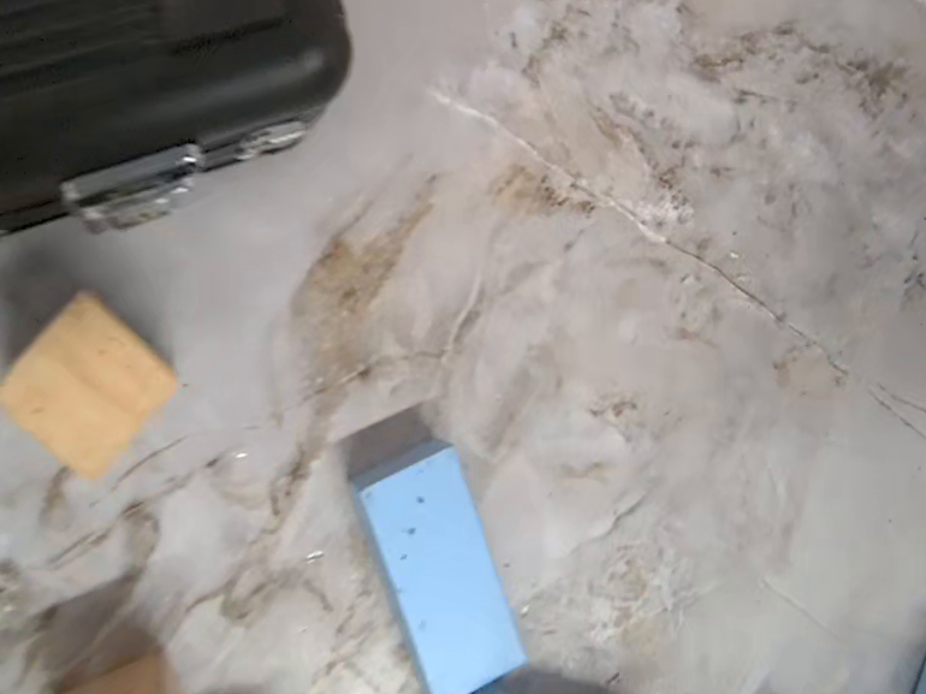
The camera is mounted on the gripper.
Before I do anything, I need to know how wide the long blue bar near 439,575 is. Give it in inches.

It measures about 1.2in.

